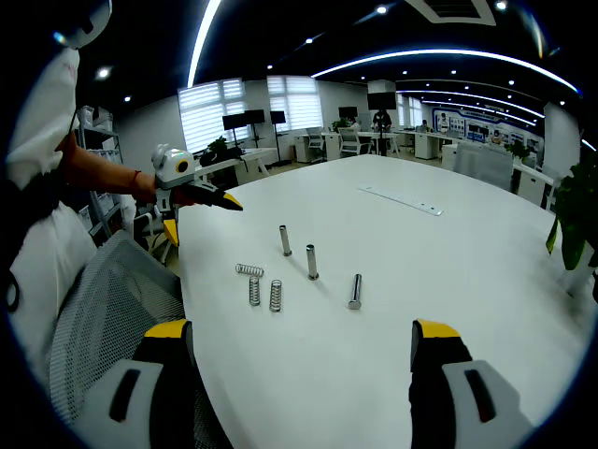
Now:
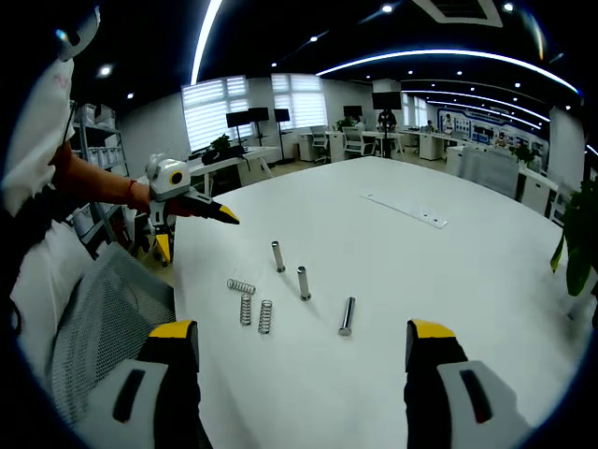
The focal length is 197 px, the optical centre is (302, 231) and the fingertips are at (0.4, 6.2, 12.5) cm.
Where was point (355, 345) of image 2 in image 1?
[364, 319]
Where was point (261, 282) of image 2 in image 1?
[268, 266]
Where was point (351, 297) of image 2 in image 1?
[357, 274]
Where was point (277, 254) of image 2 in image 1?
[284, 239]
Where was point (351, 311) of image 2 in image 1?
[359, 287]
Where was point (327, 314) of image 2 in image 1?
[335, 291]
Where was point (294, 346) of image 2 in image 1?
[305, 322]
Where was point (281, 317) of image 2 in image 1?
[290, 296]
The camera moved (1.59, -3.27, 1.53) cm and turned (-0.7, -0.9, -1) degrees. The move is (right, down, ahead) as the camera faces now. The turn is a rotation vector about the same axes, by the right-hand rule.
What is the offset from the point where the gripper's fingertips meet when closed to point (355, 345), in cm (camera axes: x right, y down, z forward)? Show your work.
Match in image 1: (364, 319)
Lens distortion: too large to triangulate
Depth ~ 21.1 cm
Right of the camera ~ 6.6 cm
Down from the camera ~ 14.3 cm
From the fingertips = (right, down, depth) - fingertips = (6.6, 14.3, 21.1) - (0.4, 6.2, 12.5) = (6.2, 8.1, 8.6) cm
Would closing now pinch that exact spot? no
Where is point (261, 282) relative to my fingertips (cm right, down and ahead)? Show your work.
Match in image 1: (268, 266)
Lens distortion: too large to triangulate
Depth ~ 33.1 cm
Right of the camera ~ -7.3 cm
Down from the camera ~ 9.0 cm
From the fingertips = (right, down, depth) - fingertips = (-7.3, 9.0, 33.1) - (0.4, 6.2, 12.5) = (-7.7, 2.8, 20.6) cm
Would closing now pinch that exact spot? no
